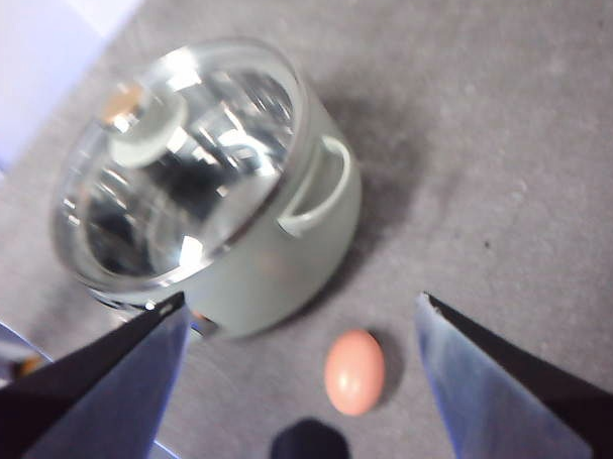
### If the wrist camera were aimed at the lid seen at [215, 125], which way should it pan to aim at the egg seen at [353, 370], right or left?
right

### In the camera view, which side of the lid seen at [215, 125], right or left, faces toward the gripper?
right

